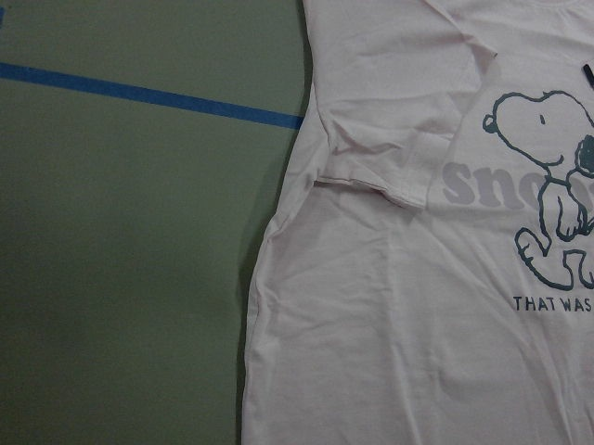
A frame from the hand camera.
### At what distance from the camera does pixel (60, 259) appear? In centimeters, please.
Around 24.4 centimeters

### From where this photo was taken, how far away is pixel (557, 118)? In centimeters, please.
Around 36.4 centimeters

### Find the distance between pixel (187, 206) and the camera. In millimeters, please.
Around 268 millimeters

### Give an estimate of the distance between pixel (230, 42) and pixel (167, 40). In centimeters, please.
Around 4.3 centimeters

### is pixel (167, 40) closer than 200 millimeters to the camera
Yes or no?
No

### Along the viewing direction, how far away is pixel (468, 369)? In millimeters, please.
Around 290 millimeters

